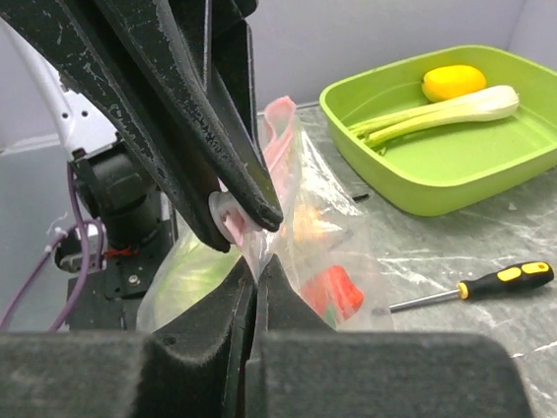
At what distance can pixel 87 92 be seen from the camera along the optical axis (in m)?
0.10

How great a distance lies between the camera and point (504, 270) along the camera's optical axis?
1.518ft

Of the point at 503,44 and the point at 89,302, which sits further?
the point at 503,44

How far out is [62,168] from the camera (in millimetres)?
672

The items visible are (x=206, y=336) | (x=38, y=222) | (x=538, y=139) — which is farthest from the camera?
(x=538, y=139)

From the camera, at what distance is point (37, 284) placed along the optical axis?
50.8 cm

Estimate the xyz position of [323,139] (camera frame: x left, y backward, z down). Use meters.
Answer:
(-0.073, -0.691, -0.112)

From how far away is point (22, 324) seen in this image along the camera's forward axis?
471mm

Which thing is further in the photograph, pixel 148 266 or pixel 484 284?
pixel 148 266

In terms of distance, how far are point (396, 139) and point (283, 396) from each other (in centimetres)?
67.7

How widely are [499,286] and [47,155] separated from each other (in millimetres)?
684

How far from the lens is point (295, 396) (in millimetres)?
30

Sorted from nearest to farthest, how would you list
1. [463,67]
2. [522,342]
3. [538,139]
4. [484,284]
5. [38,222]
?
[522,342], [484,284], [38,222], [538,139], [463,67]

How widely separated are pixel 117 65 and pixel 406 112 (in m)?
0.64

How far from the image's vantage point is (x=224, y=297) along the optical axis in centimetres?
10.0

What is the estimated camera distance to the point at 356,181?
0.61 m

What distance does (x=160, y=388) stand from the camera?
0.124ft

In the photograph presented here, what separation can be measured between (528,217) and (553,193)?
0.07 meters

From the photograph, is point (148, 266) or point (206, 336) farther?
point (148, 266)

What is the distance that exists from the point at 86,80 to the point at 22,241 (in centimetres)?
55.2

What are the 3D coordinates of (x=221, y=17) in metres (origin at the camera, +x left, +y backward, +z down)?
(0.019, -0.144, -0.065)

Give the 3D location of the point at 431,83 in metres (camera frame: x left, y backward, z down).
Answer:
(-0.251, -0.700, -0.206)

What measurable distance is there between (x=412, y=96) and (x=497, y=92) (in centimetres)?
13.0
